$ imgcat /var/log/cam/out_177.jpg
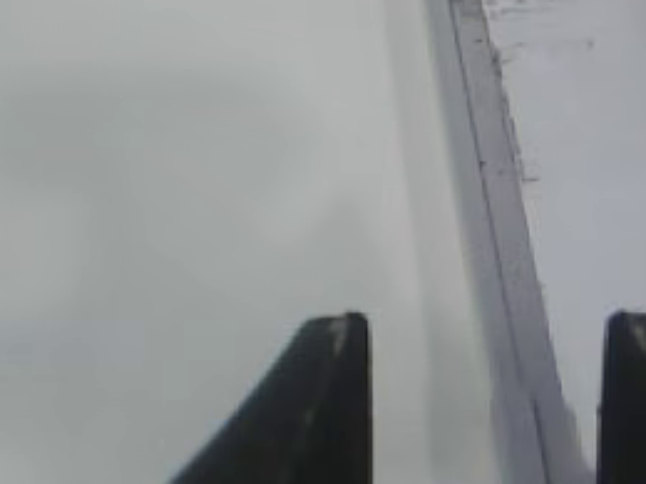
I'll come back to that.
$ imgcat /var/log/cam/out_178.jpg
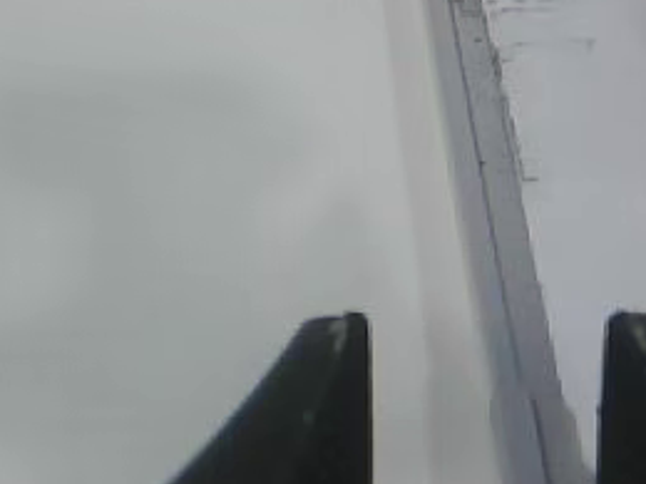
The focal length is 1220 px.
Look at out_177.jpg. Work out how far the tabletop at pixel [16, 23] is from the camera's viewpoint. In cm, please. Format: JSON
{"estimate_cm": 42.4}
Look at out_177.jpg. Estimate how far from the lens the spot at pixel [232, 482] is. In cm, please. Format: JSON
{"estimate_cm": 9.0}
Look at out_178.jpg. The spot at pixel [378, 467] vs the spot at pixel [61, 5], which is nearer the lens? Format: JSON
{"estimate": "spot at pixel [378, 467]"}
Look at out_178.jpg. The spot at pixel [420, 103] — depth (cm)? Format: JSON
{"estimate_cm": 39.0}
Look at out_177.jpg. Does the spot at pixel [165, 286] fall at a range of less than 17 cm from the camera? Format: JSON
{"estimate": false}
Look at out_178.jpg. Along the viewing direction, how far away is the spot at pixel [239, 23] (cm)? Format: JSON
{"estimate_cm": 41.5}
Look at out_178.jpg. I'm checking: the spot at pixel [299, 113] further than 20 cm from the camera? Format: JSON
{"estimate": true}
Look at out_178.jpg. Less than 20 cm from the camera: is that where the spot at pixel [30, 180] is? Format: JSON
{"estimate": false}
